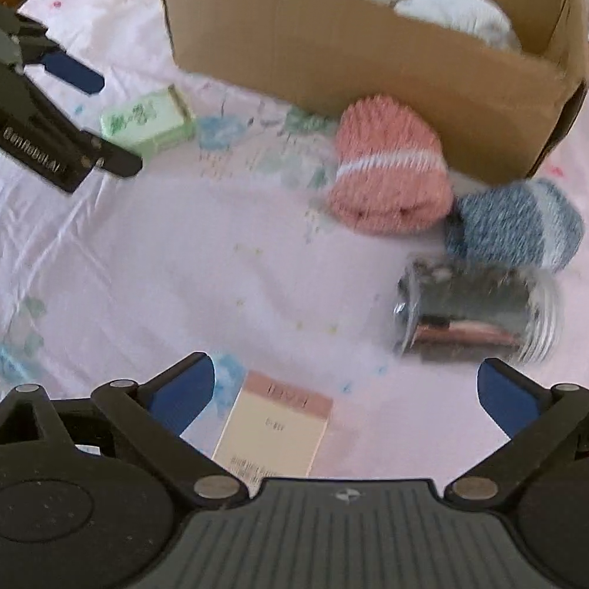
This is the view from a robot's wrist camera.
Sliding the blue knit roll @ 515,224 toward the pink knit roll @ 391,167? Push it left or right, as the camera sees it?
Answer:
Left
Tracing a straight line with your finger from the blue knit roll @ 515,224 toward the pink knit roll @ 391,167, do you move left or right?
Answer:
Left
